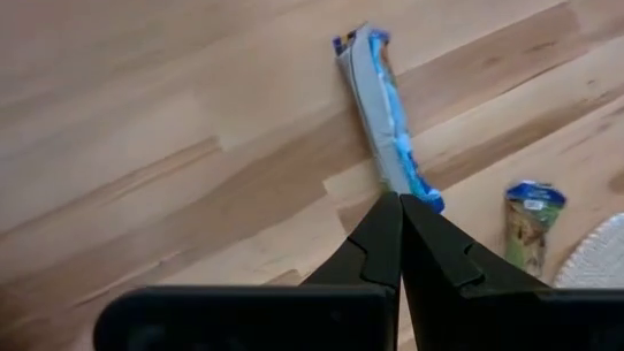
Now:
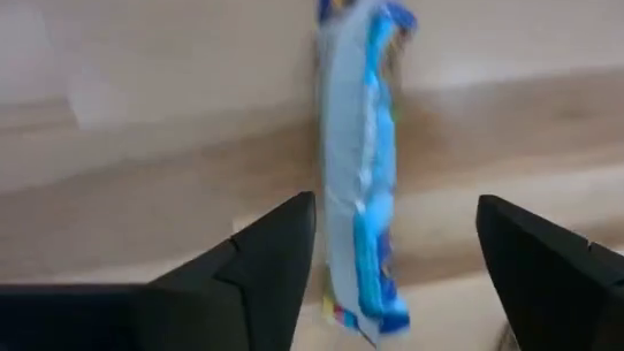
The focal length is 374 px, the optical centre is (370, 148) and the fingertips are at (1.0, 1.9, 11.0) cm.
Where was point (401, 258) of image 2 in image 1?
[426, 174]
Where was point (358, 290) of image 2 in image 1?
[409, 186]
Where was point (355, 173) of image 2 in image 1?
[385, 120]
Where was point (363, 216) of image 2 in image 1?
[397, 145]
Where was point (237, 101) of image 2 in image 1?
[305, 109]
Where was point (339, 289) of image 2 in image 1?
[397, 188]
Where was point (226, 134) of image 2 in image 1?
[303, 129]
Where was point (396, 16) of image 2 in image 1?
[379, 35]
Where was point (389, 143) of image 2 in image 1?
[397, 101]
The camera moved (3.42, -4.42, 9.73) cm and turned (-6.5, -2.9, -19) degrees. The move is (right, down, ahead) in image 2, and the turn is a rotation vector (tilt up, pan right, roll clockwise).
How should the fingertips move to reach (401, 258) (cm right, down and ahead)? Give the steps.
In image 1: (426, 174)
Lens distortion: small
With the camera's turn undone = (426, 174) rotated by (6.5, 2.9, 19) degrees = (440, 152)
Parallax in y = 152 - 258 = -106 px
Pixels from centre = 152 - 148 = 4 px
Depth = (focal length × move down - pixels from centre × move ahead) / parallax = (374 × (-4.42) - 4 × 9.73) / (-106) = (-1653.08 - 38.92) / (-106) = -1692 / (-106) = 16.0 cm
Right of the camera = (x - centre x) × depth / focal length = (401 - 370) × 16.0 / 374 = 1.3 cm
Down from the camera = (y - centre y) × depth / focal length = (258 - 148) × 16.0 / 374 = 4.7 cm
Offset = (right, down, depth) - fingertips = (1.3, 4.7, 16.0) - (1.0, 1.9, 11.0) = (0.3, 2.8, 5.0) cm
Between the fingers? no
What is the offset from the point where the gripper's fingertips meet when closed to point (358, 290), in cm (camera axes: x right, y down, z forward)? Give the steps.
In image 1: (409, 186)
Lens distortion: small
With the camera's turn undone = (409, 186) rotated by (6.5, 2.9, 19) degrees = (420, 158)
Parallax in y = 158 - 290 = -132 px
Pixels from centre = 158 - 148 = 10 px
Depth = (focal length × move down - pixels from centre × move ahead) / parallax = (374 × (-4.42) - 10 × 9.73) / (-132) = (-1653.08 - 97.3) / (-132) = -1750.38 / (-132) = 13.3 cm
Right of the camera = (x - centre x) × depth / focal length = (358 - 370) × 13.3 / 374 = -0.4 cm
Down from the camera = (y - centre y) × depth / focal length = (290 - 148) × 13.3 / 374 = 5.0 cm
Offset = (right, down, depth) - fingertips = (-0.4, 5.0, 13.3) - (1.0, 1.9, 11.0) = (-1.4, 3.1, 2.3) cm
Between the fingers? no
